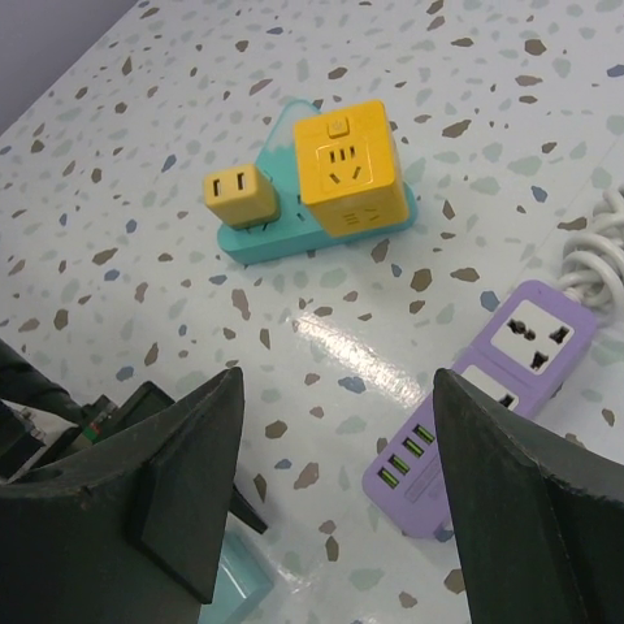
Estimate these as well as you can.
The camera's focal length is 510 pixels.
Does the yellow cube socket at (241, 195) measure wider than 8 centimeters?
No
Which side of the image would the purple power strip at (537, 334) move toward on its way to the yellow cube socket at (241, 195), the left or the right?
Left
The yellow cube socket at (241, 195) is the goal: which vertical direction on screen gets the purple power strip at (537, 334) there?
Up
